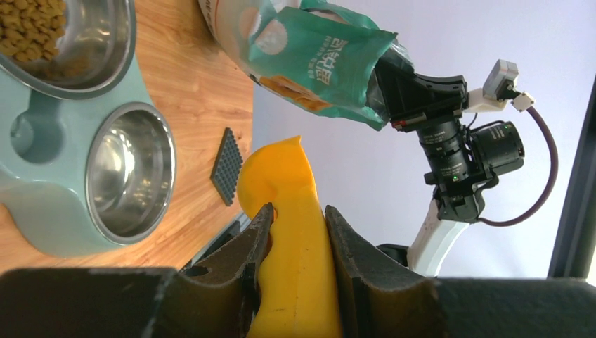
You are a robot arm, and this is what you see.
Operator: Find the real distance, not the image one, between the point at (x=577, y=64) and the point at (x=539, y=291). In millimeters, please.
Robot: About 1104 millimeters
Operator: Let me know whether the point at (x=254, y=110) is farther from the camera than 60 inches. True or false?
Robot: False
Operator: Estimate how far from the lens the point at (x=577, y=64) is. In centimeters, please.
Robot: About 81.5 centimeters
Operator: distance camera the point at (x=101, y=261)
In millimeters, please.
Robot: About 320 millimeters
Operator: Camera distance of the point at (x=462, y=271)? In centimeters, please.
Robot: About 96.3 centimeters
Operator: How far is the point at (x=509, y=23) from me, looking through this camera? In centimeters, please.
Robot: About 82.1 centimeters
